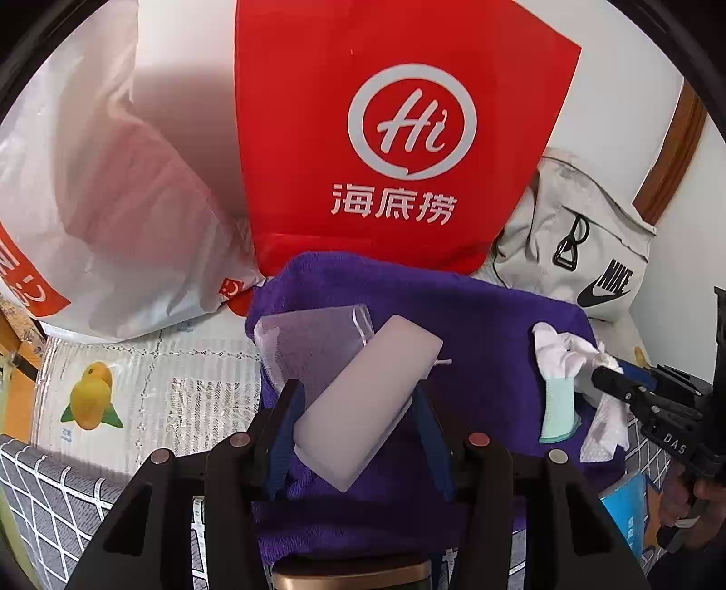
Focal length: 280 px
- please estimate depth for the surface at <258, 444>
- Around 7.5 centimeters.
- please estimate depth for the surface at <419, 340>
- Around 13.4 centimeters.
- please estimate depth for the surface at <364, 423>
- Around 11.0 centimeters.
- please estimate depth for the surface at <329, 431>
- Around 10.7 centimeters.
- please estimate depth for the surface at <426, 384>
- Around 11.2 centimeters.
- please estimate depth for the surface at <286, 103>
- Around 12.7 centimeters.
